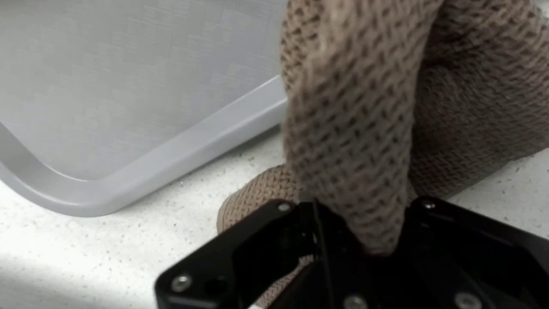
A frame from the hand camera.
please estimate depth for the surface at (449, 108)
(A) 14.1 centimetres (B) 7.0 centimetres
(A) 14.1 centimetres
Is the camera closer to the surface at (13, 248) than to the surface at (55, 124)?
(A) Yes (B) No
(B) No
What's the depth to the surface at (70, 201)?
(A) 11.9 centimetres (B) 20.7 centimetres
(B) 20.7 centimetres
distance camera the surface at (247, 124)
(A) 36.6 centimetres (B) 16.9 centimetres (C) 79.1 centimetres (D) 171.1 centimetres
(B) 16.9 centimetres
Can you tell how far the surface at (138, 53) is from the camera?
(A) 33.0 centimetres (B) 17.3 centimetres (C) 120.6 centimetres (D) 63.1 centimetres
(B) 17.3 centimetres
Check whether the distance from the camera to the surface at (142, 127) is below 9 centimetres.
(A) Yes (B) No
(B) No
